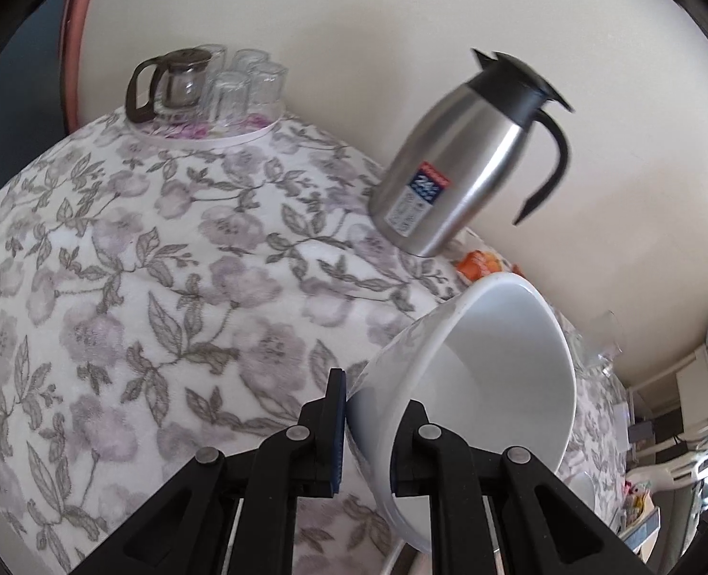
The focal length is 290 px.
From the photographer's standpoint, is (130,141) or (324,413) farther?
(130,141)

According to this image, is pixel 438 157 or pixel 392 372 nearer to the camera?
pixel 392 372

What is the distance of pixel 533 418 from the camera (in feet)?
0.401

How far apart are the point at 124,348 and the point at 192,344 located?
2.53 inches

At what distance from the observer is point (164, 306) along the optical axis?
21.6 centimetres

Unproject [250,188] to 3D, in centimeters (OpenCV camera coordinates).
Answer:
(-12.6, -12.2, 32.7)

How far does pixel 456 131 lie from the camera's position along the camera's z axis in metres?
0.258

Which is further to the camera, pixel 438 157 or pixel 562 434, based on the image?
pixel 438 157

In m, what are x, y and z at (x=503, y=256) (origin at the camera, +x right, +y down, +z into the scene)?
(0.286, -0.062, 0.509)

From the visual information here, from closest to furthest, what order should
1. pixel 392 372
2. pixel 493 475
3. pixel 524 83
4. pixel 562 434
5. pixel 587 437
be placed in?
pixel 493 475, pixel 392 372, pixel 562 434, pixel 524 83, pixel 587 437

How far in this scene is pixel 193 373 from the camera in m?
0.201

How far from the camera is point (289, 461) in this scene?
0.063 metres

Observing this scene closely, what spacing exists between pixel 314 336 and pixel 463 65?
0.440m

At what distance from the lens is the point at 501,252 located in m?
0.506

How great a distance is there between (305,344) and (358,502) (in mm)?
148

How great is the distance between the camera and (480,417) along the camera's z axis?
14.5 centimetres

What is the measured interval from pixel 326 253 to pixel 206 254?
12.8 cm

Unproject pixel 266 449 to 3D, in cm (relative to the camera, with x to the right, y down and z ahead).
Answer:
(-2.3, 4.2, 6.6)

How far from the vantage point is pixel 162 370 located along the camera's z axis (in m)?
0.191

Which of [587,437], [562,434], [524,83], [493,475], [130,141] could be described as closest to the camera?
[493,475]

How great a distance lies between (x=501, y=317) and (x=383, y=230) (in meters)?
0.260

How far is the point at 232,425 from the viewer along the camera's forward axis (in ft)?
0.636

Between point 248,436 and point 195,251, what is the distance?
0.178m
